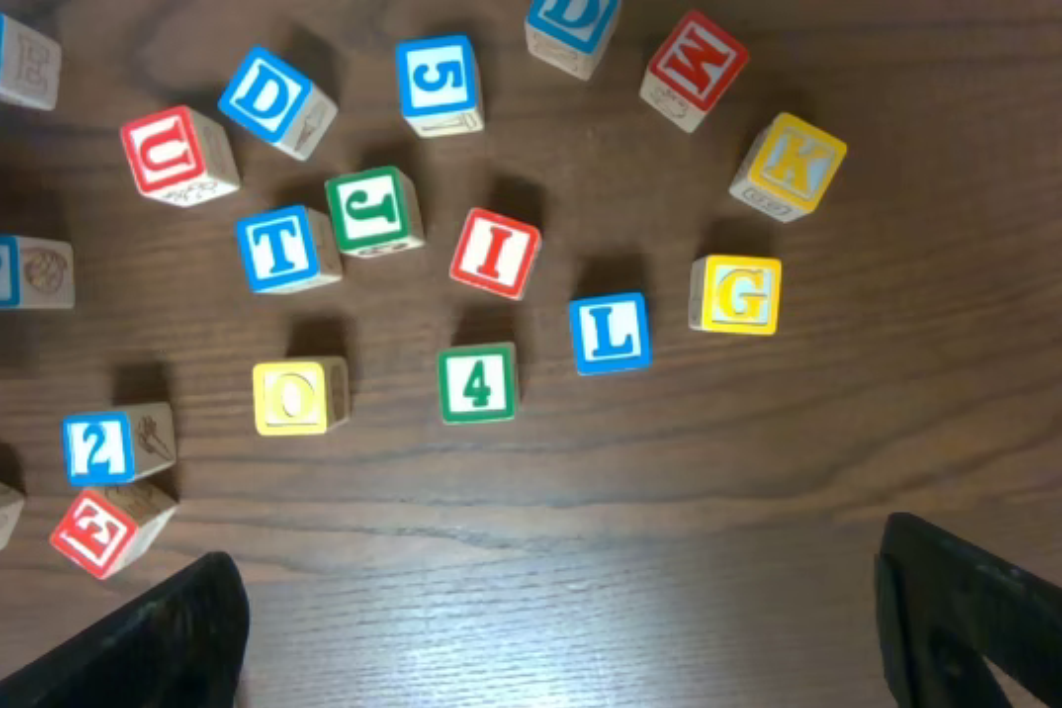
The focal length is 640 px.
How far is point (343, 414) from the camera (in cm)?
28.7
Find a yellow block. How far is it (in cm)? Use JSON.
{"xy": [740, 277], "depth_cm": 25.6}
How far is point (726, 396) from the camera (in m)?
0.290
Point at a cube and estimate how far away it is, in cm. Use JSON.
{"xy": [178, 155], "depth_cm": 26.2}
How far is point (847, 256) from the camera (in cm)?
28.5
